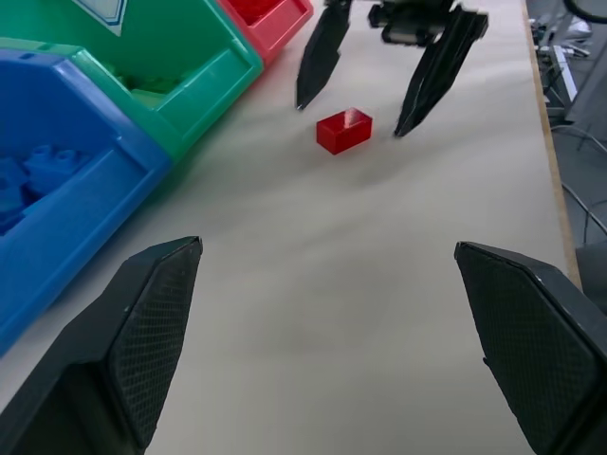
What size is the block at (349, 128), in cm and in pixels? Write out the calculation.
Actual span ≈ 3.8 cm
Endpoints: (317, 142), (372, 119)
Span in the image = √((372 - 317)² + (142 - 119)²) = 60 px
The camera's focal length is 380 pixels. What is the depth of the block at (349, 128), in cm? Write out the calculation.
Distance from the camera = focal length · actual span / span in the image = 380 · 3.8 / 60 = 24.1 cm
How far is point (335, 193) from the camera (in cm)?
21.5
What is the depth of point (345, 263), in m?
0.18
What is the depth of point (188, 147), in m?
0.20
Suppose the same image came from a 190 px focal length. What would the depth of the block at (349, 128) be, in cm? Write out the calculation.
Distance from the camera = focal length · actual span / span in the image = 190 · 3.8 / 60 = 12.0 cm
